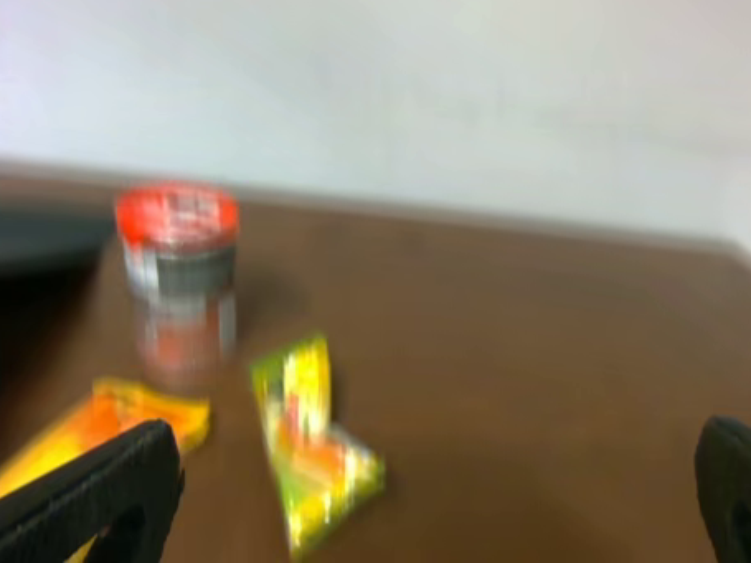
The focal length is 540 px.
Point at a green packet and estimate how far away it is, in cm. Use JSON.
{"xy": [325, 466], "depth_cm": 27.4}
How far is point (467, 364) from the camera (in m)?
0.412
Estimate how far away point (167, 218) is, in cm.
32.2
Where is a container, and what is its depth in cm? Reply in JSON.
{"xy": [179, 217], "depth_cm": 32.7}
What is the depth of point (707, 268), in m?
0.645
